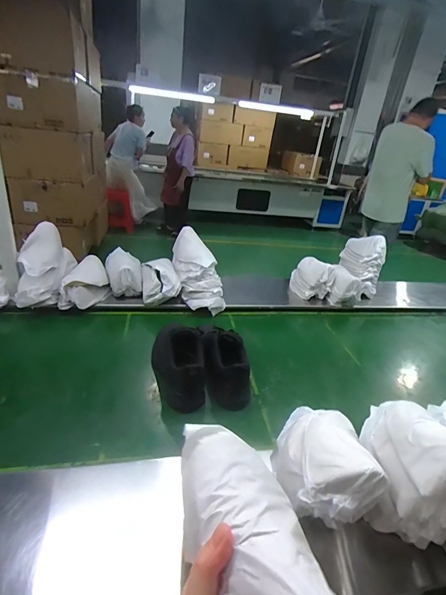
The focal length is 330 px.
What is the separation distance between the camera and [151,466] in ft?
1.817

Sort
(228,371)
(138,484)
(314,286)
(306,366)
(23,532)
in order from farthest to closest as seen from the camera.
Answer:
(314,286), (306,366), (228,371), (138,484), (23,532)

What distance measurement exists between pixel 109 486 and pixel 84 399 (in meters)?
0.234

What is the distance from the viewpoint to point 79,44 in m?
1.847

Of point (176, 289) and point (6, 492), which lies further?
point (176, 289)

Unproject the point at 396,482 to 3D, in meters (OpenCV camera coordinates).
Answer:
(0.235, 0.250, 0.440)

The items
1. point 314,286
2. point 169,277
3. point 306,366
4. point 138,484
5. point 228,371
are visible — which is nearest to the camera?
point 138,484

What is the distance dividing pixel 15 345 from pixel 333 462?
0.810 meters

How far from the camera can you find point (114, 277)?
38.89 inches

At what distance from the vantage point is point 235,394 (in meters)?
0.744

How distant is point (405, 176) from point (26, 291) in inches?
101.84

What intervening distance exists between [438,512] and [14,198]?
176.1 cm

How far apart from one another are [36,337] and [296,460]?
2.471 ft

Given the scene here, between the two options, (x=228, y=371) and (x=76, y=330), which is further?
(x=76, y=330)

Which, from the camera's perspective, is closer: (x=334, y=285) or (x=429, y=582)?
(x=429, y=582)

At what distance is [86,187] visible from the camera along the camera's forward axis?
1.878 m

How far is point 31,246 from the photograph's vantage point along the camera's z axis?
0.859 m

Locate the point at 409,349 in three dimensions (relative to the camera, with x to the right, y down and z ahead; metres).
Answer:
(0.610, 0.172, 1.067)

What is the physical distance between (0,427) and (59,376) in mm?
143

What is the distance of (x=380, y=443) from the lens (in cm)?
49.9

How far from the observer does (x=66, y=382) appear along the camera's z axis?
731 mm

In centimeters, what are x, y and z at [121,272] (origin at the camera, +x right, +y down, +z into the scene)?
(-30.3, -7.6, 97.0)

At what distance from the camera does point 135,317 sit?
102.7cm
